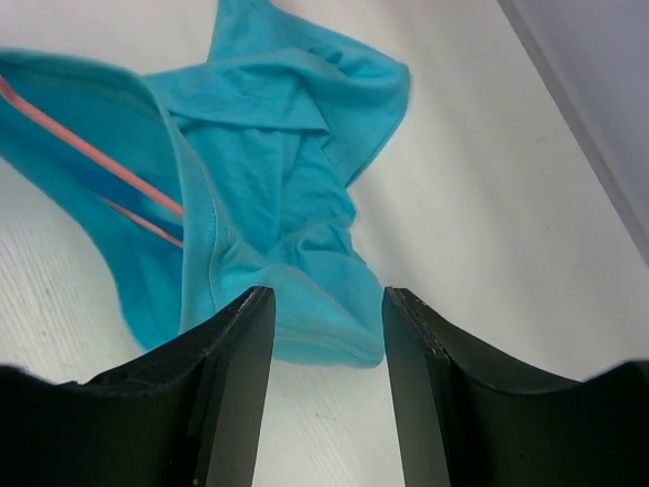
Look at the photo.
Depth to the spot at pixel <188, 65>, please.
445 mm
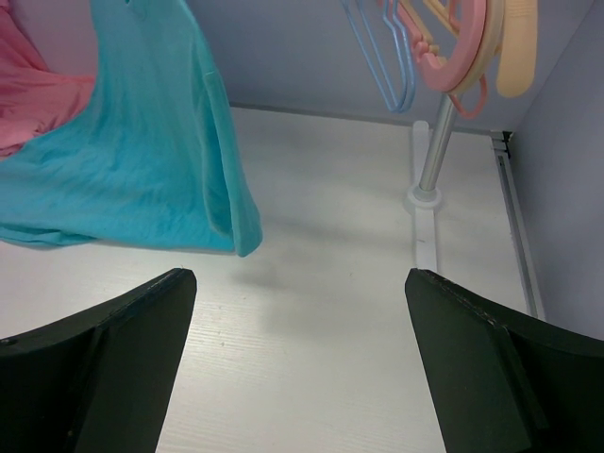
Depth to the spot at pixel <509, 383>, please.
76 mm
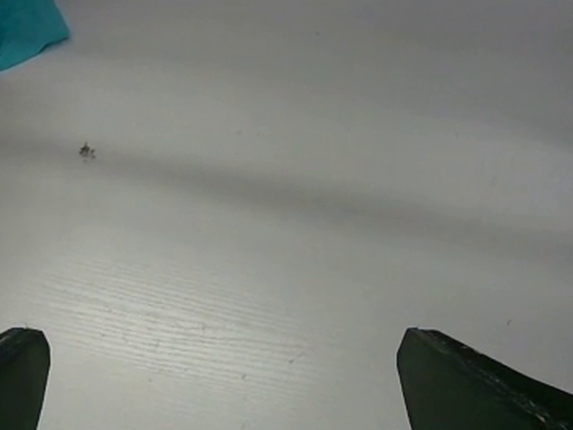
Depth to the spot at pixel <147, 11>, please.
642 mm
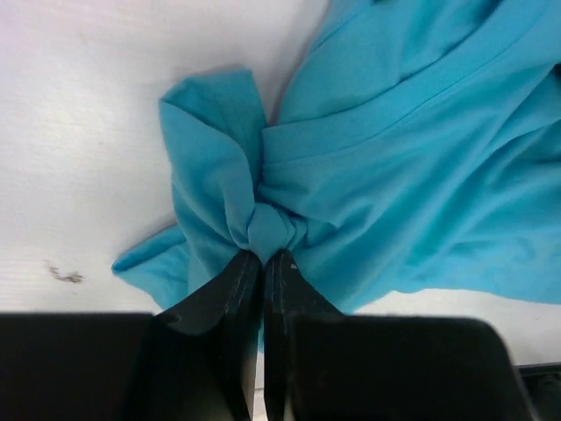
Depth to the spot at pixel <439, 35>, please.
149 mm
